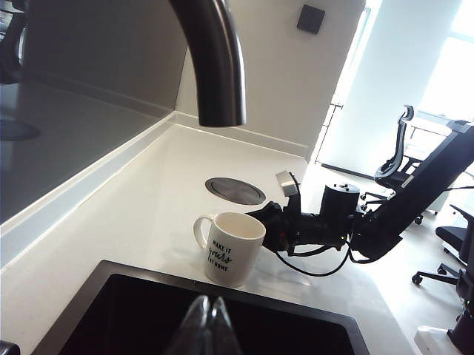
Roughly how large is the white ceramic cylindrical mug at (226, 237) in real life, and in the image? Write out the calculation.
Real span ≈ 11.3 cm
Opposite edges: (212, 280), (235, 213)
Span in the image = √((235 - 212)² + (280 - 213)²) = 71 px
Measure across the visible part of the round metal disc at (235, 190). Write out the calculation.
Real span ≈ 16.3 cm
Opposite edges: (206, 182), (264, 199)
Span in the image = √((264 - 206)² + (199 - 182)²) = 60 px
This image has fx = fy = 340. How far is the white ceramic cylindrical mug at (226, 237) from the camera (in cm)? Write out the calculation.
Depth = focal length · real span / span in the image = 340 · 11.3 / 71 = 54.1 cm
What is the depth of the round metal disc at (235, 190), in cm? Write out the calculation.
Depth = focal length · real span / span in the image = 340 · 16.3 / 60 = 92.4 cm
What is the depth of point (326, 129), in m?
4.302
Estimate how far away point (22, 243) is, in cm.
47.1
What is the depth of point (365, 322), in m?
0.529
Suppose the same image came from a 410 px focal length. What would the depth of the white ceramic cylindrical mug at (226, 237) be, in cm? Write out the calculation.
Depth = focal length · real span / span in the image = 410 · 11.3 / 71 = 65.3 cm
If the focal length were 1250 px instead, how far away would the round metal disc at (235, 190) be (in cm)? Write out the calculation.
Depth = focal length · real span / span in the image = 1250 · 16.3 / 60 = 339.6 cm
